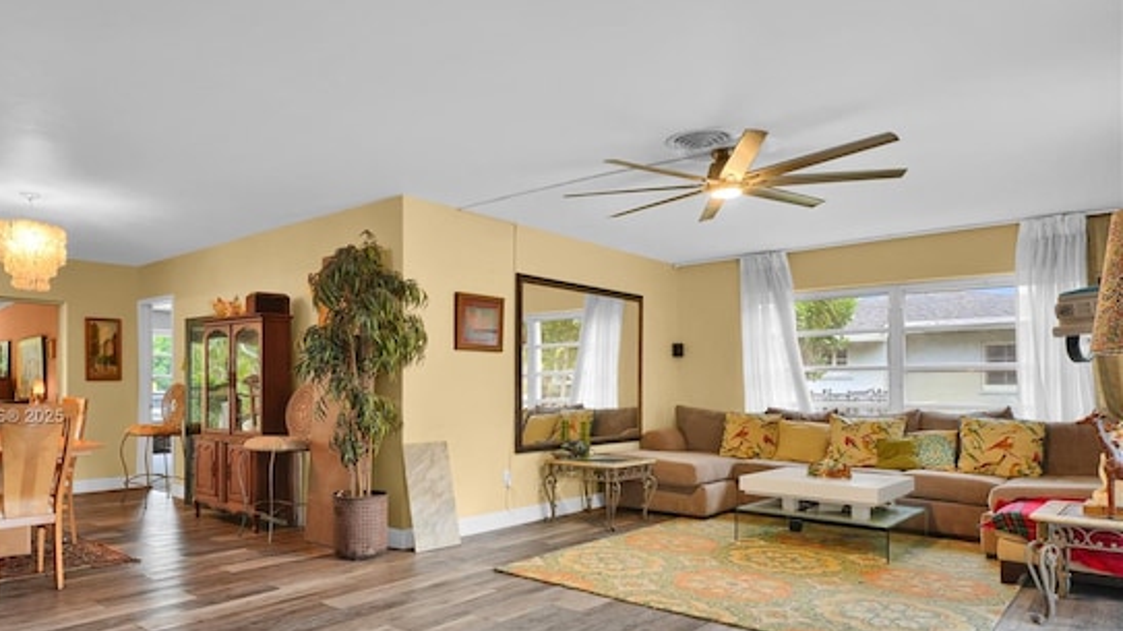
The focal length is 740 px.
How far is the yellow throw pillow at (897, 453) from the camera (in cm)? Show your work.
Opposite edges: (876, 453), (917, 453)
Real size ≈ 32.9 cm
Size in the image = 917 - 876 = 41 px
Distance = focal length * real size / size in the image = 740 * 32.9 / 41 = 593.8 cm
